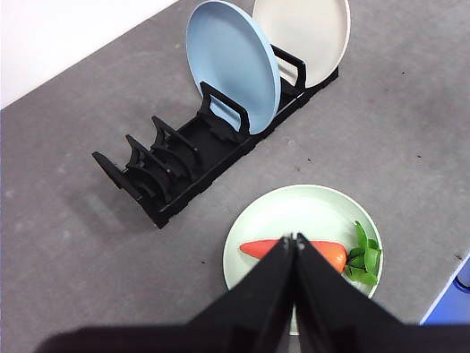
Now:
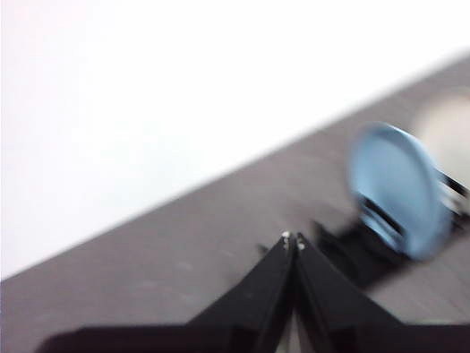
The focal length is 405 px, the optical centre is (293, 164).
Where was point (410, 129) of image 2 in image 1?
[246, 6]
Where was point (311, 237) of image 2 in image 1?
[154, 135]
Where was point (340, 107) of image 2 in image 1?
out of view
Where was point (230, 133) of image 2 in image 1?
[34, 32]
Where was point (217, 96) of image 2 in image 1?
out of view
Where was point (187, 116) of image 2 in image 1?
out of view
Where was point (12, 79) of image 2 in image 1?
out of view
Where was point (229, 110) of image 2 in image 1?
[24, 2]
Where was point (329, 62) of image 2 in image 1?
out of view
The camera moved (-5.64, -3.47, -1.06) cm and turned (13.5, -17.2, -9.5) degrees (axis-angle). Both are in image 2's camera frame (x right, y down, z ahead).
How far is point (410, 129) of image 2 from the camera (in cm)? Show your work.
In image 1: (246, 6)
Lens distortion: small
Without the rotation = (246, 6) rotated by (-13.5, 17.2, 9.5) degrees = (386, 111)
Parallax in x = 386 - 410 = -24 px
Pixels from centre = 386 - 293 = 93 px
Depth = (focal length * move right - pixels from centre * move ahead) / parallax = (405 * (-5.64) - 93 * (-1.06)) / (-24) = (-2284.2 - (-98.58)) / (-24) = -2185.62 / (-24) = 91.1 cm
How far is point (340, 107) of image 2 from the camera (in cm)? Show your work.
In image 1: out of view, so can't triangulate
Estimated depth ~ 101.1 cm
